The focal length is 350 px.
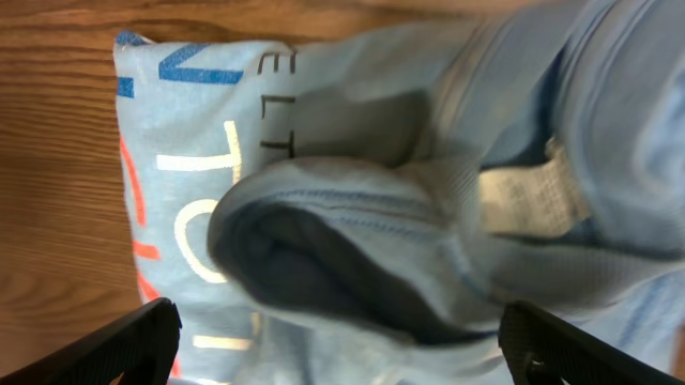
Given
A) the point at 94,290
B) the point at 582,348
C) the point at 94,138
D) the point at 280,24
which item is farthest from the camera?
the point at 94,290

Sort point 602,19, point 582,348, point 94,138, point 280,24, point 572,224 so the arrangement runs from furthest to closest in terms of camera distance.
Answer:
point 94,138 > point 280,24 > point 572,224 > point 602,19 > point 582,348

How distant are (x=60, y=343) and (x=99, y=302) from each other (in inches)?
2.90

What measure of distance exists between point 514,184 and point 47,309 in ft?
1.057

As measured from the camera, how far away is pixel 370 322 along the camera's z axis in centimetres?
11.6

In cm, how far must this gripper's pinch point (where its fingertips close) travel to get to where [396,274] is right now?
2.7

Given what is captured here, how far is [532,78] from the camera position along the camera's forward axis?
9.8 centimetres

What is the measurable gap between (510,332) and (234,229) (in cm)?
8.6

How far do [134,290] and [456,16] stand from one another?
23.8 cm

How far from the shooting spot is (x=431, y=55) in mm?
110

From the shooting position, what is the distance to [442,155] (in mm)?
109

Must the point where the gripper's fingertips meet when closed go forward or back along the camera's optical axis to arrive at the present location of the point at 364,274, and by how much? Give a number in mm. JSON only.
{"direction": "forward", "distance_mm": 21}

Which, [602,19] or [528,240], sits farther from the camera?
[528,240]

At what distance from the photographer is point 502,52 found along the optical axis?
0.100 metres

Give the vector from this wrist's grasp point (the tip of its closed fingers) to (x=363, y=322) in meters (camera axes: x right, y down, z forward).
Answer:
(0.008, 0.009, 0.021)

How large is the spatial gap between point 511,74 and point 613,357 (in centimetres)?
7.4

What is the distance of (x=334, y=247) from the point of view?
11.7 cm

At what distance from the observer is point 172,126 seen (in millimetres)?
132

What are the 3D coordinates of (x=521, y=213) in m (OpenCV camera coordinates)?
(0.060, 0.007, 0.113)

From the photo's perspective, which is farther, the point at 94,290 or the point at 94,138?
the point at 94,290

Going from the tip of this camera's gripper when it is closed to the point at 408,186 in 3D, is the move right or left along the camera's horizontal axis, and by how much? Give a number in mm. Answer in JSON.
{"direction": "right", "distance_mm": 20}

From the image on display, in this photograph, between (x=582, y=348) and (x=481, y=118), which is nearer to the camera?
(x=582, y=348)

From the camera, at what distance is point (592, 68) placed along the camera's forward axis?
9.1 centimetres

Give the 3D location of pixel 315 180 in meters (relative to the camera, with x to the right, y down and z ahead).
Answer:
(-0.007, -0.003, 0.105)

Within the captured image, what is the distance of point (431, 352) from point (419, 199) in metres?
0.053

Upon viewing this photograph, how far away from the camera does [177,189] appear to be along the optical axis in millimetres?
139

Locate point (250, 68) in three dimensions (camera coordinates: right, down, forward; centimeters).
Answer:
(-3.1, -4.3, 12.3)
